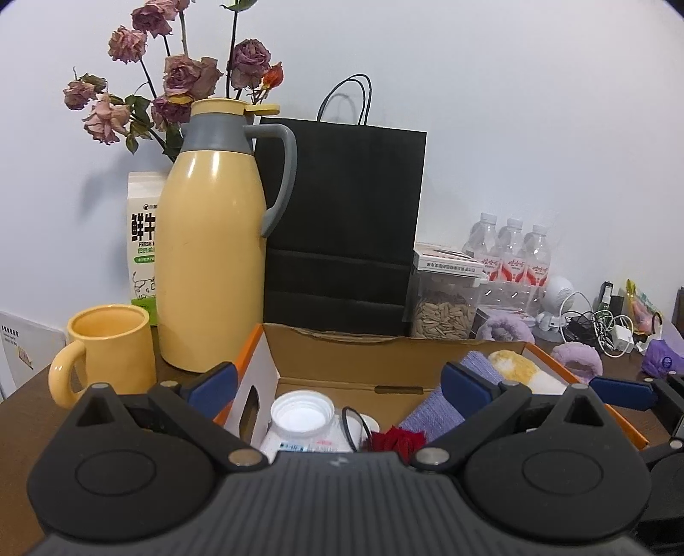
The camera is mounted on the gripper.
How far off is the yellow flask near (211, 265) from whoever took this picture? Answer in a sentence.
Its depth is about 0.308 m.
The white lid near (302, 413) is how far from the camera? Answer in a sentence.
It's about 0.188 m away.
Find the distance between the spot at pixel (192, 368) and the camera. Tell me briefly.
About 0.324 m.
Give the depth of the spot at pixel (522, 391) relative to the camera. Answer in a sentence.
I'd say 0.085 m.
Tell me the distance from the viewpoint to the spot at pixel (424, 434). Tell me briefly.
0.233 m from the camera.
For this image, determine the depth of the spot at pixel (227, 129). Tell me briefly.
0.298 m.
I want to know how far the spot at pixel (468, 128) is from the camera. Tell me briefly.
0.512 m or so.
